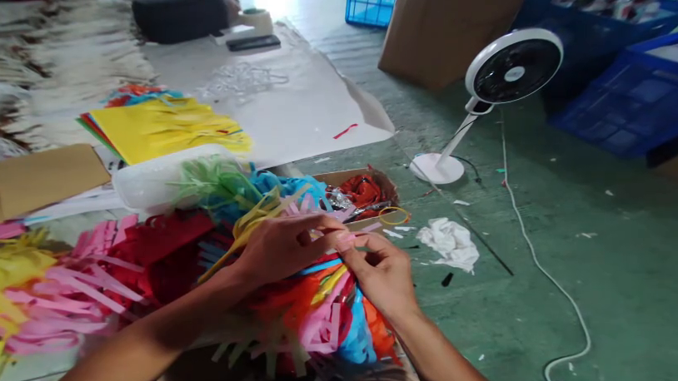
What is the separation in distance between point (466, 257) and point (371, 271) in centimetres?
17.2

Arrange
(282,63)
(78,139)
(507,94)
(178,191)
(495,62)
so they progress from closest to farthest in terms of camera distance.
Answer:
(178,191)
(78,139)
(282,63)
(495,62)
(507,94)

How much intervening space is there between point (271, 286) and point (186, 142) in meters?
0.416

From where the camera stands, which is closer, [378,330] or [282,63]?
[378,330]

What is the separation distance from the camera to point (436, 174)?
5.366 feet

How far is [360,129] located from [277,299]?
0.478 metres

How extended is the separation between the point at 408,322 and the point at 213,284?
0.708ft

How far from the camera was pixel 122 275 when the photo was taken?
295 millimetres

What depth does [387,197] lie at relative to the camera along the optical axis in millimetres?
1194

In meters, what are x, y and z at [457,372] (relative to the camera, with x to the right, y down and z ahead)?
(0.126, 0.251, 0.248)

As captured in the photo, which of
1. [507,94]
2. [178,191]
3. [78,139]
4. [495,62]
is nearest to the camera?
[178,191]

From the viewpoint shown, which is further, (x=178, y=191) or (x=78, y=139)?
(x=78, y=139)

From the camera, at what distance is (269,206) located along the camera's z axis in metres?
0.372

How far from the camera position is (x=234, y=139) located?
0.540 m

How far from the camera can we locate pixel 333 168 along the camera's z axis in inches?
63.23

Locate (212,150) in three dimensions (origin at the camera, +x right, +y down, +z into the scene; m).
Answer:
(-0.222, -0.090, 0.458)

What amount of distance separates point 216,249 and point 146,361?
18.8cm

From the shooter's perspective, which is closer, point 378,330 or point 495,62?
point 378,330

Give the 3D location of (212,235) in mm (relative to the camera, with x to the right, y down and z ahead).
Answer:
(-183, 84, 348)

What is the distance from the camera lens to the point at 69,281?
26.1cm

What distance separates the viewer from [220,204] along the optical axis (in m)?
0.368

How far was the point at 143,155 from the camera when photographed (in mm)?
451

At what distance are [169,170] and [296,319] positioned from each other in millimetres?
376
